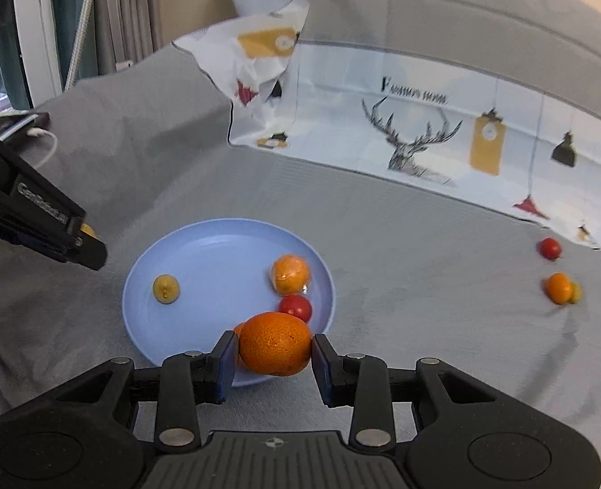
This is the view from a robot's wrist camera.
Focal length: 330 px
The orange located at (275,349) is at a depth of 12.5cm.
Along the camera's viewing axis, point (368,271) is 36.1cm out.
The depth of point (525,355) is 27.7cm.
